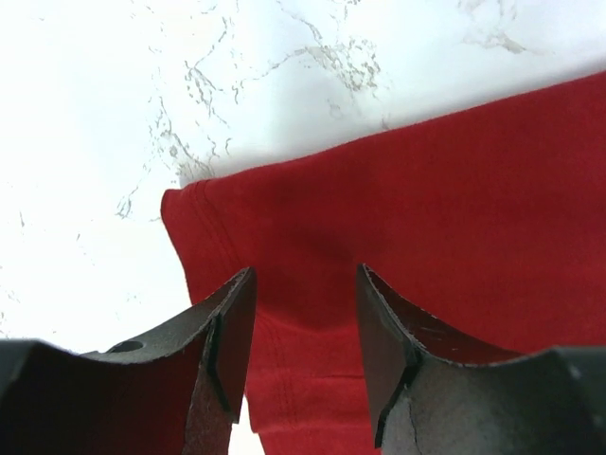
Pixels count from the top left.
To get to the red cloth near 474,208 in this view, which way must the marble near 135,99 slide, left or right? -> Right
Along the gripper's pointing axis, does a displacement of 12 cm bring the fingertips beyond the plane level with the marble near 135,99? True or false? -> True
Direction in the image for moving the red cloth near 474,208 to the marble near 135,99? Answer up or down. -> Up
